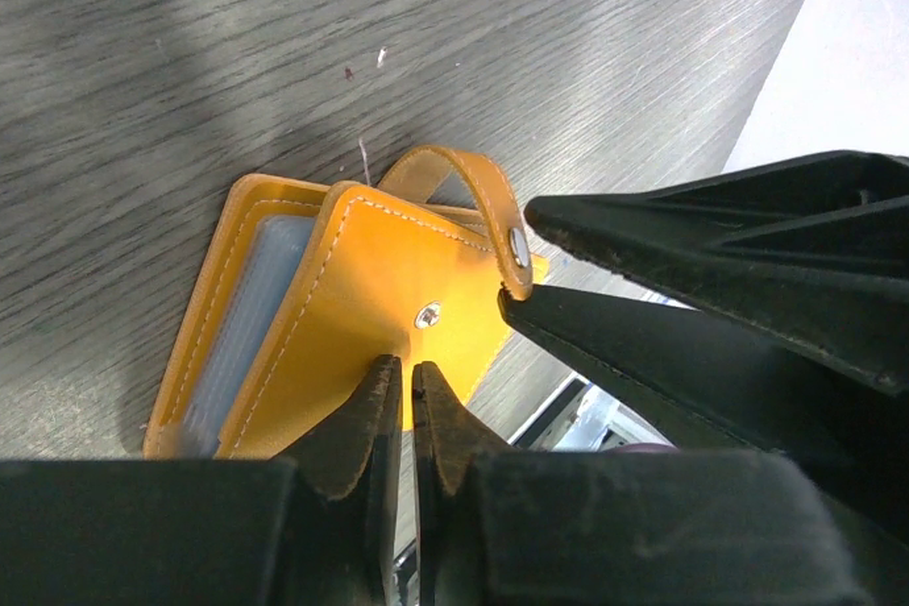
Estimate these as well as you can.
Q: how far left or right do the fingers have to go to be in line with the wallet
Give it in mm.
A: left: 9mm
